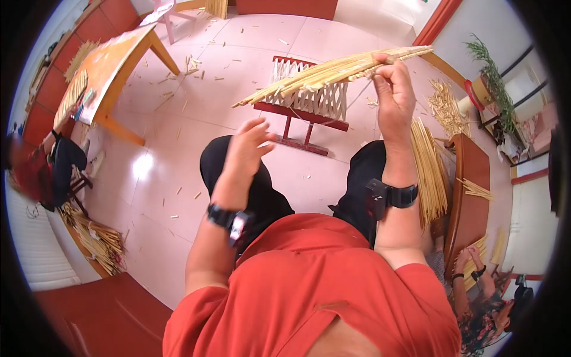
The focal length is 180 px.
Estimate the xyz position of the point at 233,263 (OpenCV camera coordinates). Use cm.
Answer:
(-9.5, 17.2, 29.8)

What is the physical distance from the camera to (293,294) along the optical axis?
19.4 centimetres

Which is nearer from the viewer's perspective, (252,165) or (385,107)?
(385,107)

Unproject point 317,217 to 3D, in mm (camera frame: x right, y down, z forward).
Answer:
(82, 116, 443)

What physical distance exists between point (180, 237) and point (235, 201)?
66.3cm

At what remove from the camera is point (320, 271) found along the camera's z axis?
9.32 inches

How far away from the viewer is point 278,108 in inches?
22.69

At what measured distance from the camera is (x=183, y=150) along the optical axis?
84.3cm

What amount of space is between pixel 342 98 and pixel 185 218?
2.837 feet

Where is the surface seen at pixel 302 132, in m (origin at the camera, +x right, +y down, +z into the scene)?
(0.084, -0.187, 0.873)

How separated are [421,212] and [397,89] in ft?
2.889

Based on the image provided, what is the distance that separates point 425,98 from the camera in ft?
3.097

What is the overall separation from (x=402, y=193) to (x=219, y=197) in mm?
317

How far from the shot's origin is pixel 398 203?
10.20 inches

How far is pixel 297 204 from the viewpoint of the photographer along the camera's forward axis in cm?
81.6

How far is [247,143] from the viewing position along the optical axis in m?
0.329

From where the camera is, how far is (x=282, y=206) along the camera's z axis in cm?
53.1

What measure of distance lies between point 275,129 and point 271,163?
7.36 inches

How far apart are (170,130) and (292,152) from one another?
2.259ft
